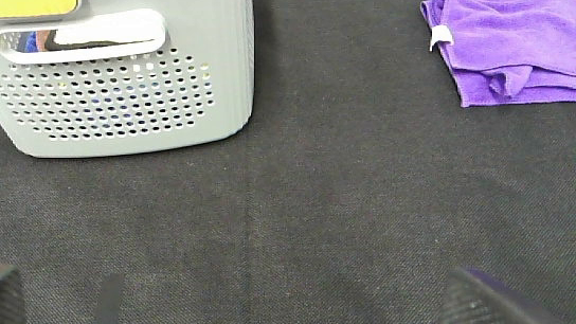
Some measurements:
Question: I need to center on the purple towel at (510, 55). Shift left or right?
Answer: Right, no doubt.

